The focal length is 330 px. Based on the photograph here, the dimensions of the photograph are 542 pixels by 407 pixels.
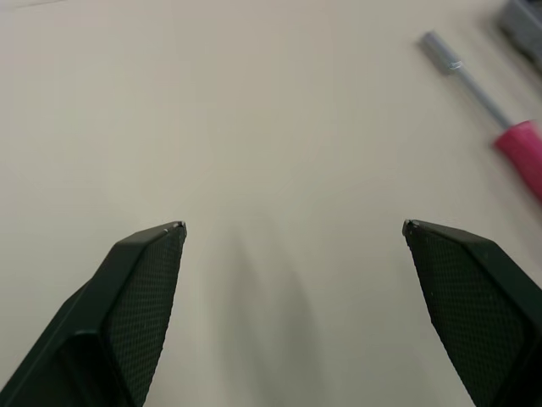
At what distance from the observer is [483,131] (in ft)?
0.622

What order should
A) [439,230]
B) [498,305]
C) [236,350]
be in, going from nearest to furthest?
[498,305], [439,230], [236,350]

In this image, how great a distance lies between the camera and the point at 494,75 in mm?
209

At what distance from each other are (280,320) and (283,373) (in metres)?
0.020

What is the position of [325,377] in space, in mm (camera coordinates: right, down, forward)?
(21, 68, 130)

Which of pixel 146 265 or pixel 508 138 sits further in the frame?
pixel 508 138

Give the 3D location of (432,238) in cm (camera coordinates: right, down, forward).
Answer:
(4.1, 0.9, 8.5)

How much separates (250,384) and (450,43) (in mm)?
232

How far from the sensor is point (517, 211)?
0.171m

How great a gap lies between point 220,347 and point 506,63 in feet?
0.790

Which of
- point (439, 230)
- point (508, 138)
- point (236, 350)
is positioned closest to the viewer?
point (439, 230)

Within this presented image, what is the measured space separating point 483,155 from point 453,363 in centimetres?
14.6

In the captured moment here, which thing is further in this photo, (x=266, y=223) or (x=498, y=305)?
(x=266, y=223)

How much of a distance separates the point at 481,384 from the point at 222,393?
9.1 cm

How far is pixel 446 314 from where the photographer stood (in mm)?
79

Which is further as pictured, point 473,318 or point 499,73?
point 499,73

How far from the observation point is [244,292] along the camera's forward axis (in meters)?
0.142

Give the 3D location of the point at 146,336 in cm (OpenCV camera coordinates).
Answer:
(-2.6, 2.8, 7.1)

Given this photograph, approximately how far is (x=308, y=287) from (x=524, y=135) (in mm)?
140

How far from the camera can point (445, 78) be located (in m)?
0.204

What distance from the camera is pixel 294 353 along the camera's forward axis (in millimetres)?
134

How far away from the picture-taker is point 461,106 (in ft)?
0.645

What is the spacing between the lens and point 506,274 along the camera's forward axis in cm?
6.3
